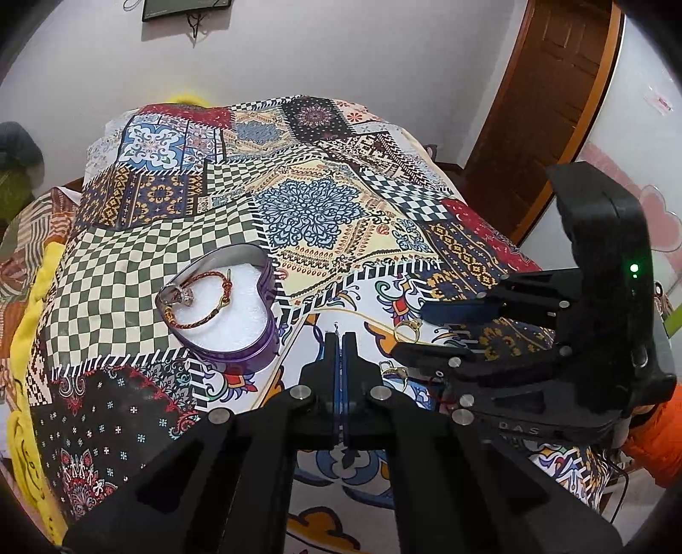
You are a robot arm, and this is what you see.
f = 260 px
Operator: What's the camera's distance to the point at (x=492, y=171)? In millimeters, please. Leave out the unit.
Robot: 1634
Operator: Along the viewing direction, how far away is the patchwork cloth located at (x=307, y=205)? In millimeters, please. Leave out the unit.
Robot: 299
Operator: What's the z-distance of the purple heart-shaped tin located at (x=232, y=345) from the camera? In millimeters, please. Leave out the unit.
Robot: 152
Operator: What is the Euclidean distance between the patchwork cloth located at (x=307, y=205) and the purple heart-shaped tin located at (x=232, y=345)? In millimeters, please. Leave out the unit.
Robot: 196
